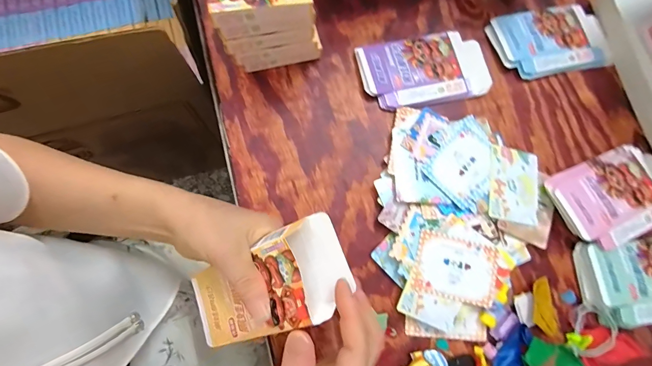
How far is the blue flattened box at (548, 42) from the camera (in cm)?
44.5
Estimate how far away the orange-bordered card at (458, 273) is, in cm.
37.0
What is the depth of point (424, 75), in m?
0.415
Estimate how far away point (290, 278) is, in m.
0.265
